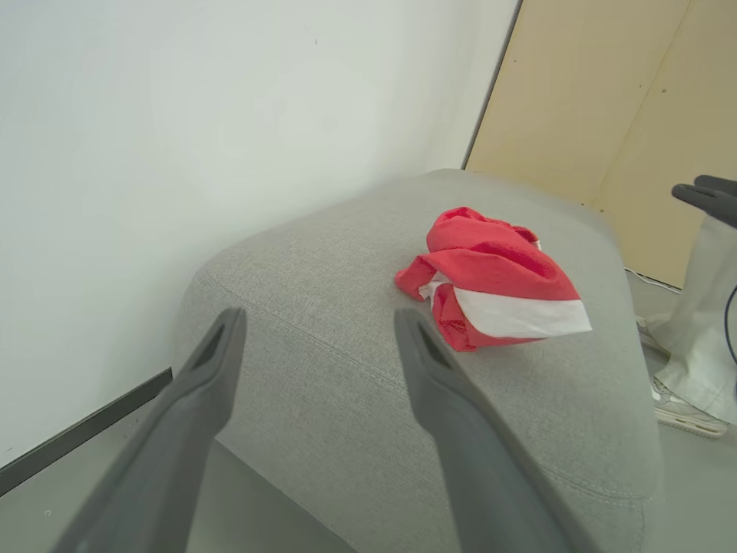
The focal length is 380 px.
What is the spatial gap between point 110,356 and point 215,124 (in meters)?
0.364

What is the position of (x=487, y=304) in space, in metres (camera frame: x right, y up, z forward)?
(0.100, -0.024, 0.329)

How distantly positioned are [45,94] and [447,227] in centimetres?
41.4

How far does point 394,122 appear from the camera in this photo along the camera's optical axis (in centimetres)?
97.2

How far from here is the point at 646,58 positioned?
4.105 feet

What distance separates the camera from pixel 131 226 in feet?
1.463

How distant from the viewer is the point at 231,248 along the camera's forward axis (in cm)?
47.0

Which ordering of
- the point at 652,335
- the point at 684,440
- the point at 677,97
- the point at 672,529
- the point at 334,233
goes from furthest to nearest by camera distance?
the point at 677,97
the point at 652,335
the point at 684,440
the point at 672,529
the point at 334,233

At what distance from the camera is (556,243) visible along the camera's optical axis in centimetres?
67.0

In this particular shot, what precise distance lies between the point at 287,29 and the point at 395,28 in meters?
0.346

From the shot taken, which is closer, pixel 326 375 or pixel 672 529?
pixel 326 375

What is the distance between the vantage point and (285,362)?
370 mm

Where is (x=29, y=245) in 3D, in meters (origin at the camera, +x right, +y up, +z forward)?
(-0.355, 0.032, 0.348)

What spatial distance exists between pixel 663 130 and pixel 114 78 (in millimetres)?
1588

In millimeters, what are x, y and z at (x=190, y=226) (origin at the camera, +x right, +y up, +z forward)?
(-263, 74, 529)

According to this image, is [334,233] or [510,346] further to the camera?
[334,233]

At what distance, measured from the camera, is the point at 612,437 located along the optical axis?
1.068 feet

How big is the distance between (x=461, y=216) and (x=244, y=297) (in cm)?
25.4

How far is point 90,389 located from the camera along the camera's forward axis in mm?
494

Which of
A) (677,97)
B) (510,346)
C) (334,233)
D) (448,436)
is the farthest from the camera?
(677,97)

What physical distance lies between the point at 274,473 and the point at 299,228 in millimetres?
312

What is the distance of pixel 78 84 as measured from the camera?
32.7 centimetres

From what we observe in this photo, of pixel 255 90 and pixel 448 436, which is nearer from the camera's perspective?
pixel 448 436
